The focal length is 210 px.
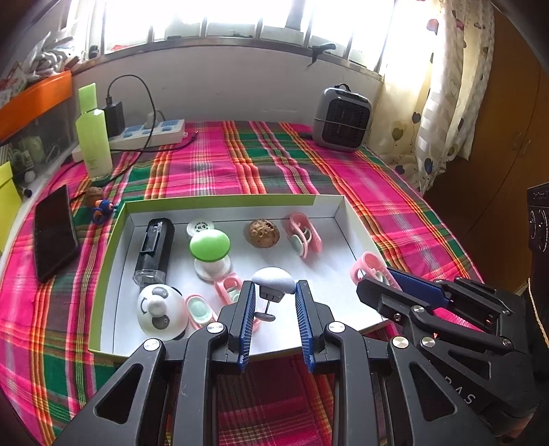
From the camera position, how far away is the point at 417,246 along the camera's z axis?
248 mm

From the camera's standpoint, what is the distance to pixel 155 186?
0.808ft

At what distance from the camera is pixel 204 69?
390 millimetres

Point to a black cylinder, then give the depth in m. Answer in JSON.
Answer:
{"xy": [154, 250], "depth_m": 0.157}

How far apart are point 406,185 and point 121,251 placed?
1.632 feet

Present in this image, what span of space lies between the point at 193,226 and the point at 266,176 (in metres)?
0.147

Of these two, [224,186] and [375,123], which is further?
[375,123]

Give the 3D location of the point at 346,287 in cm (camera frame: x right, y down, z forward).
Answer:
(6.9, 5.2, 19.1)

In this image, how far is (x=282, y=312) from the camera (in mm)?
166

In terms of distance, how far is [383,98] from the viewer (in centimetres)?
54.1

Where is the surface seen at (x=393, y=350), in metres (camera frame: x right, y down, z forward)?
(0.044, 0.043, 0.061)

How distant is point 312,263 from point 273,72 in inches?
20.50

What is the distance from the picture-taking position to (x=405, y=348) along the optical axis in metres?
0.060

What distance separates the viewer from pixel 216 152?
32.8 cm

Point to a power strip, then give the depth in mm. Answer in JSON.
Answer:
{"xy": [167, 135], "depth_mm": 322}

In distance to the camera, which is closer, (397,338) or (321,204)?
(397,338)

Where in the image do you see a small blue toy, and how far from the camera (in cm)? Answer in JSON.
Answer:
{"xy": [101, 208], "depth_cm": 18.5}

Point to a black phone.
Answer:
(55,233)

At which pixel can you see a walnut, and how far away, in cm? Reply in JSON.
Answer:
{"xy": [263, 233], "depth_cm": 19.0}

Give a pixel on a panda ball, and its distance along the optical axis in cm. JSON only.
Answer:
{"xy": [160, 310], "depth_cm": 12.6}

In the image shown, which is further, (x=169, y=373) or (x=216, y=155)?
(x=216, y=155)

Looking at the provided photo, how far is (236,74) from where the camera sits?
426mm

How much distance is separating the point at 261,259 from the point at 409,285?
13.1cm
